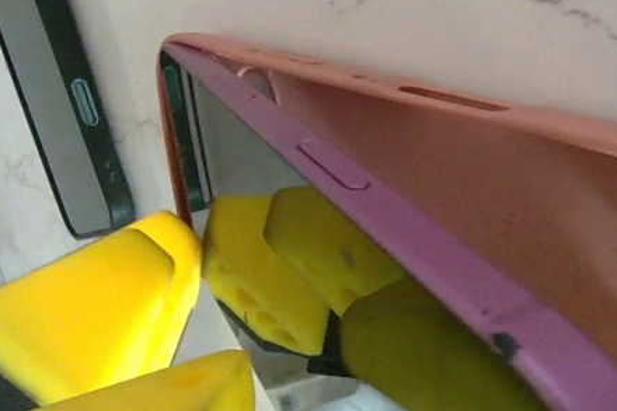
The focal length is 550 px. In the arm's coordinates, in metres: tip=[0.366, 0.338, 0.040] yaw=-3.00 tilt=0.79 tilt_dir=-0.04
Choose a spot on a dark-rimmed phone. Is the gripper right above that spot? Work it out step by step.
Dark-rimmed phone: pixel (35, 39)
Spot straight below the gripper: (381, 383)
Offset right in the picture ~ -0.202 m
Offset up in the picture ~ 0.047 m
Picture right, in the arm's axes = (cos(yaw), sin(yaw)) = (cos(-3.00), sin(-3.00)) = (-0.990, -0.141)
Picture up, in the arm's axes = (-sin(yaw), cos(yaw)) = (0.141, -0.990)
Move = offset right * picture right + offset up * picture up = -0.202 * (-0.990, -0.141) + 0.047 * (0.141, -0.990) = (0.207, -0.018) m
Goal = tip + move = (0.366, 0.338) + (0.207, -0.018) = (0.573, 0.320) m
Length of the move = sqrt(0.207**2 + (-0.018)**2) = 0.208 m
Lined up (within 0.02 m)? 0.208 >= 0.02, so no
